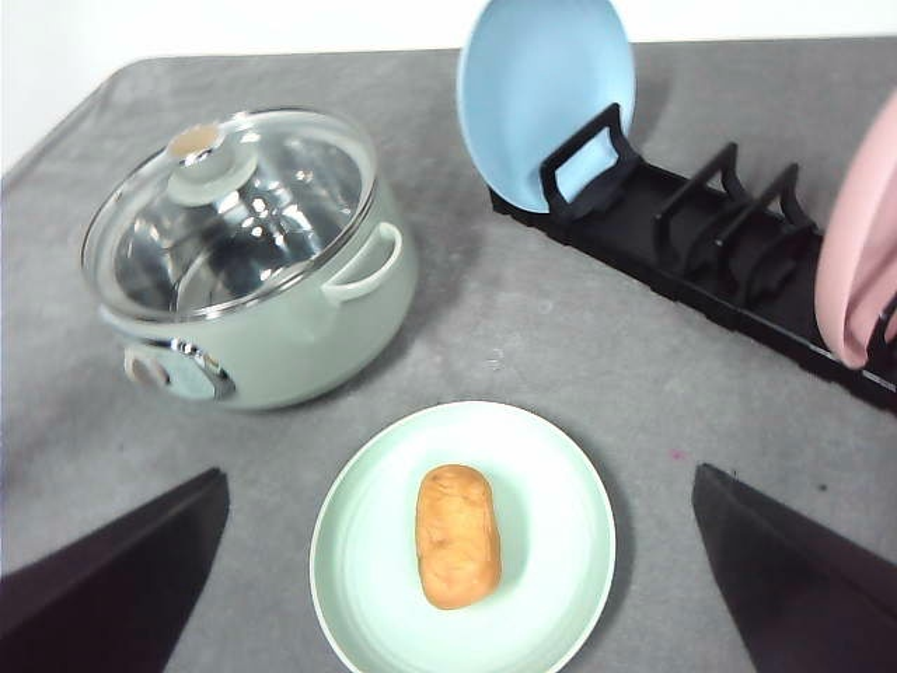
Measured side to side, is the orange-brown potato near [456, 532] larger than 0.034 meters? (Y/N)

Y

